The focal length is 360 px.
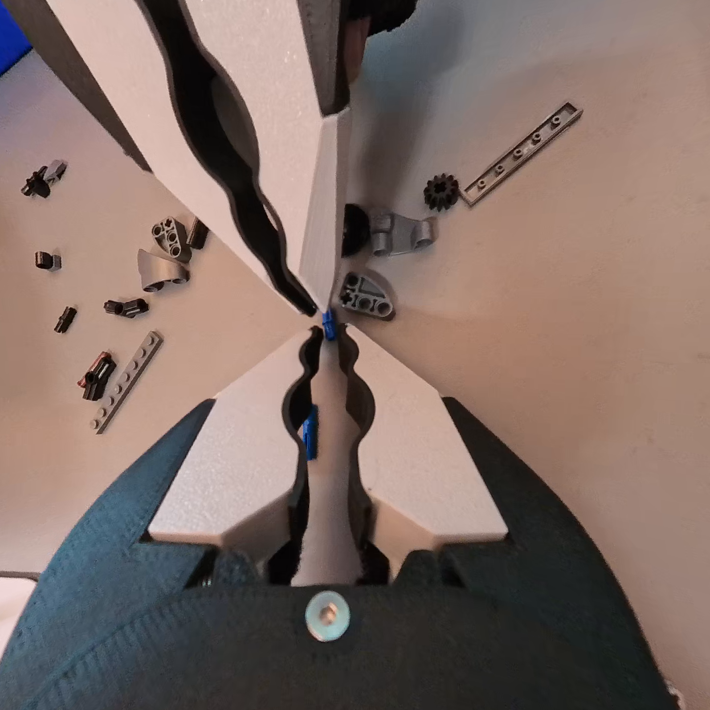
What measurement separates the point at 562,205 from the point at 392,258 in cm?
6.4

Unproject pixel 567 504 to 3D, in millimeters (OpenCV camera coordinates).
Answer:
(72, 52, 126)

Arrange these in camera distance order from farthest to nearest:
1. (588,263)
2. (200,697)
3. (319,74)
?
(588,263)
(319,74)
(200,697)

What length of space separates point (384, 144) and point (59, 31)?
0.376ft

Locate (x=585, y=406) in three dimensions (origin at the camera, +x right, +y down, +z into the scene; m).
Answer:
(0.079, 0.018, 0.129)

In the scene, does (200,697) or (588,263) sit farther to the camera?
(588,263)

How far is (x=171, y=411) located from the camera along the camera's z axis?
6.91 inches

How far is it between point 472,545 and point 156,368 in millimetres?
174

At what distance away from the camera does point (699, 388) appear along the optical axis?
12.2cm

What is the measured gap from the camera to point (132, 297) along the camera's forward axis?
0.627 ft

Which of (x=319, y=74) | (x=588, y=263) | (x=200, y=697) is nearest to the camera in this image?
(x=200, y=697)

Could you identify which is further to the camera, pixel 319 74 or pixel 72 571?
pixel 319 74

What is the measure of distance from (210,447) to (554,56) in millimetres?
186

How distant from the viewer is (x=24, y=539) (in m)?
0.192

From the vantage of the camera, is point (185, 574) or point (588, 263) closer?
point (185, 574)

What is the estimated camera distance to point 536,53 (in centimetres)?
15.0

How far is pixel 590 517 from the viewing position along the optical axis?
124 millimetres

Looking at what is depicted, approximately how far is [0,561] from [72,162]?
0.248 metres

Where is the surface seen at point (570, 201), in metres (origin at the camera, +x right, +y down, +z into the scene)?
(0.078, -0.055, 0.139)

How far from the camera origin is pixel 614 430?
126 millimetres

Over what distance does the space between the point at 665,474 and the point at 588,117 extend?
12.8 cm

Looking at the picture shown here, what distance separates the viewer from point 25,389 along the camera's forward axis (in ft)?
0.676

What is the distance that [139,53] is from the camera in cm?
8.5
